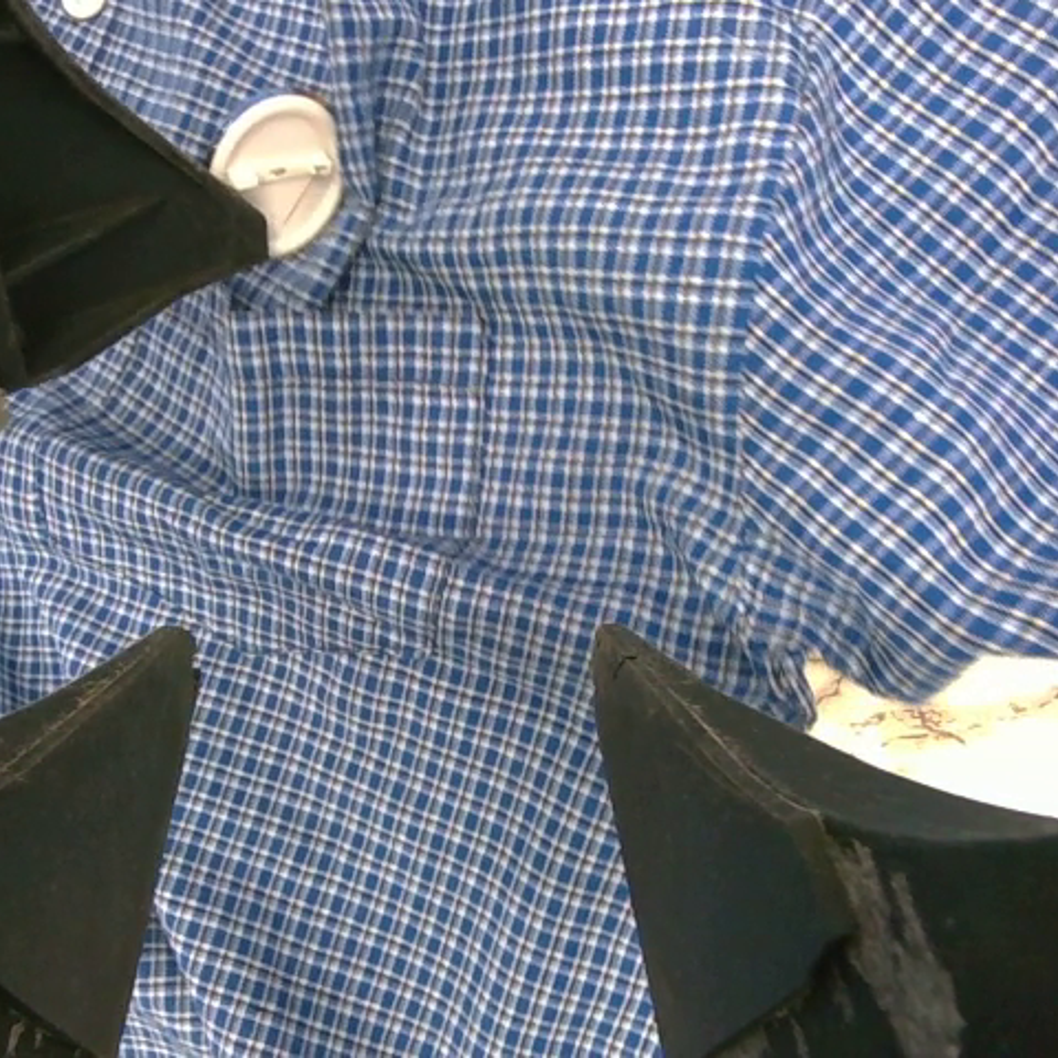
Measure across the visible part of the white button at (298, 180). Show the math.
True span ≈ 3.3 cm
Edge pixels: (247, 110), (327, 220)
Span in the image = √((327 − 247)² + (220 − 110)²) = 136 px
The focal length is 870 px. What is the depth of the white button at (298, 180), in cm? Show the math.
Distance = focal length × true span ÷ span in the image = 870 × 3.3 ÷ 136 = 21.1 cm
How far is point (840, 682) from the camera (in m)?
0.200
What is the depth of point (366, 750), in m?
0.242
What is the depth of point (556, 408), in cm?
21.3
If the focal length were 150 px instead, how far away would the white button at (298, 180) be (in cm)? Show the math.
Distance = focal length × true span ÷ span in the image = 150 × 3.3 ÷ 136 = 3.6 cm
